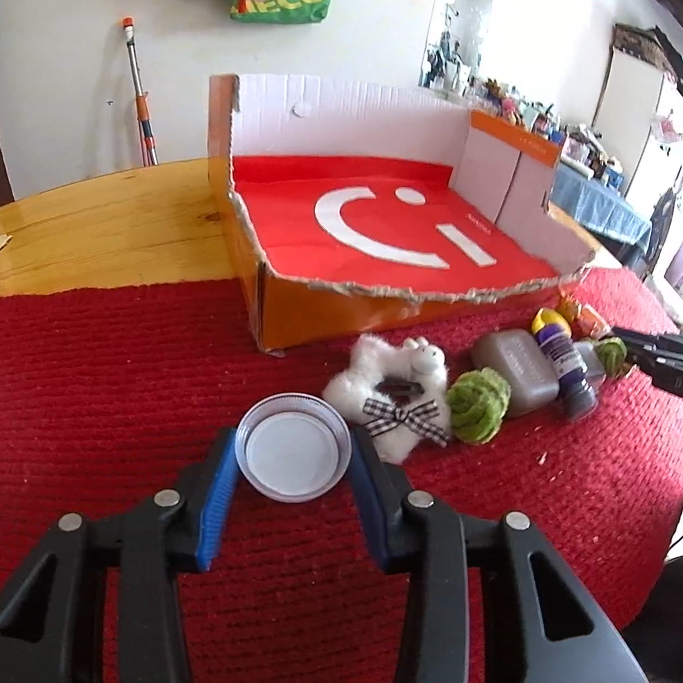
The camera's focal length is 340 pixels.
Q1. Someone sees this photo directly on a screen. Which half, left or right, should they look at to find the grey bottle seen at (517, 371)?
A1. right

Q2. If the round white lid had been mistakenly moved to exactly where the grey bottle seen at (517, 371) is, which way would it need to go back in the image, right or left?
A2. left

